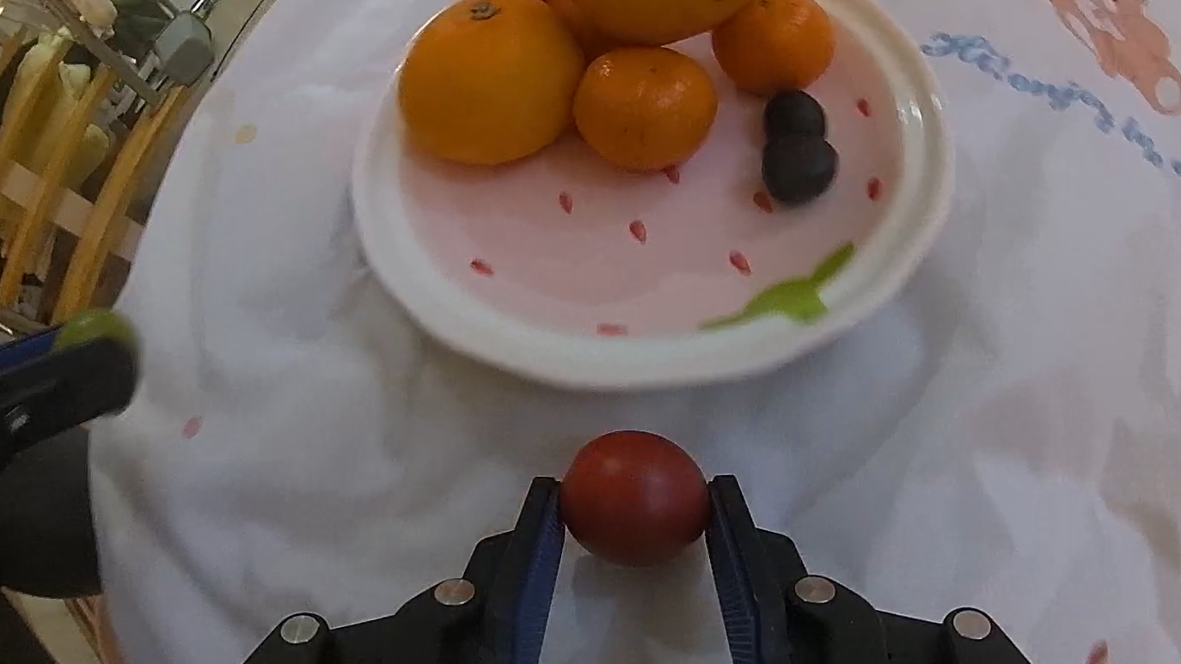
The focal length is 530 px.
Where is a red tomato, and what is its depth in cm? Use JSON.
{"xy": [635, 496], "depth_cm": 10.8}
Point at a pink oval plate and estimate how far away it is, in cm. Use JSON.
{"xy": [588, 252], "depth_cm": 16.4}
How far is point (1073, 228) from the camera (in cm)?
13.2
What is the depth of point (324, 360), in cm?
15.9
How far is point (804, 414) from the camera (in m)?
0.138
